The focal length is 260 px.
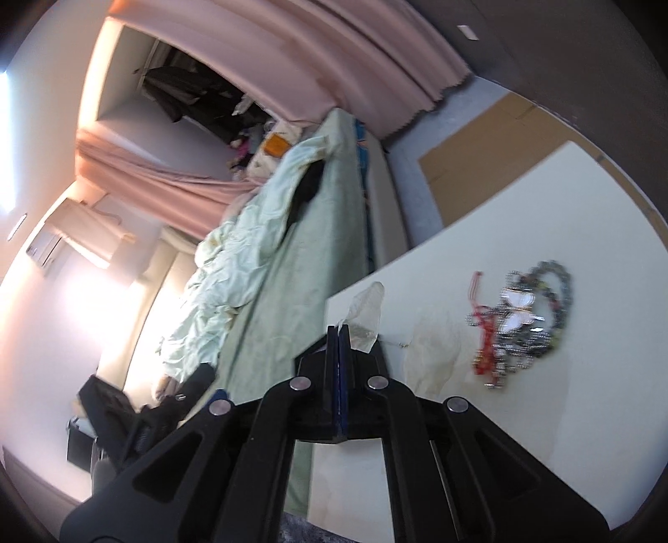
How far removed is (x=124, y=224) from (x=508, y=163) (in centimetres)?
304.8

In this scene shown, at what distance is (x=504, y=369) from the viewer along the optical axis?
171 mm

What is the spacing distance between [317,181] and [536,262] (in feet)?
2.414

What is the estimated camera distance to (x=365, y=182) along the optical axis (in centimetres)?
95.5

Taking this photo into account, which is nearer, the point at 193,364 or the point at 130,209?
the point at 193,364

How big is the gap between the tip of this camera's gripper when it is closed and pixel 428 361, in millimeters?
159

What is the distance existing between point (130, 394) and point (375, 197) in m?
2.288

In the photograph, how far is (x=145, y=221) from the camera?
7.049 ft

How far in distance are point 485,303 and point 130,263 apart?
2.656 m

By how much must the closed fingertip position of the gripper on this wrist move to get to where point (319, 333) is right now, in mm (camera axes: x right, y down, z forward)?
(-26, 75, 296)

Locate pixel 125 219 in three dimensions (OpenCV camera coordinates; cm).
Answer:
(-216.9, -50.2, 197.2)

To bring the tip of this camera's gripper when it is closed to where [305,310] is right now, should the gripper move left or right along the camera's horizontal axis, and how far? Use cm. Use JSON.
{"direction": "left", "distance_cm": 5.7}

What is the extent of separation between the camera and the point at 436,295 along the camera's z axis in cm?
27.2

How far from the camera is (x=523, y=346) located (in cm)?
16.5

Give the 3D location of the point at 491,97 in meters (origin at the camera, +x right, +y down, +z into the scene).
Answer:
(0.832, -0.905, 0.941)

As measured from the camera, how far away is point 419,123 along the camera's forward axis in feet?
4.635

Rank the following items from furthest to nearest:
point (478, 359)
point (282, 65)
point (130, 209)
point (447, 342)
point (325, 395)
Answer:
point (130, 209) → point (282, 65) → point (447, 342) → point (478, 359) → point (325, 395)

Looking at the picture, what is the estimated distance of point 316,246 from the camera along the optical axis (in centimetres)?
61.1

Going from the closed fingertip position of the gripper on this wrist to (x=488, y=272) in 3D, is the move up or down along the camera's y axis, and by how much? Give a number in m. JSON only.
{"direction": "up", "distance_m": 0.032}

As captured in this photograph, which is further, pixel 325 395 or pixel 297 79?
pixel 297 79

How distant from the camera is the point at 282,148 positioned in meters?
1.401

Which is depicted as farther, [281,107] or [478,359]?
[281,107]

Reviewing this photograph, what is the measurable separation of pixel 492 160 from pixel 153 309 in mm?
2632

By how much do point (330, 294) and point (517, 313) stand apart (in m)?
0.348

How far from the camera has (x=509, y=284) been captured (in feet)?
0.667

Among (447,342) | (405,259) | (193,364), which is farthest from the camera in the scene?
(193,364)

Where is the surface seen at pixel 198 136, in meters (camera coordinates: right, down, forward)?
(-1.414, -1.358, 2.135)
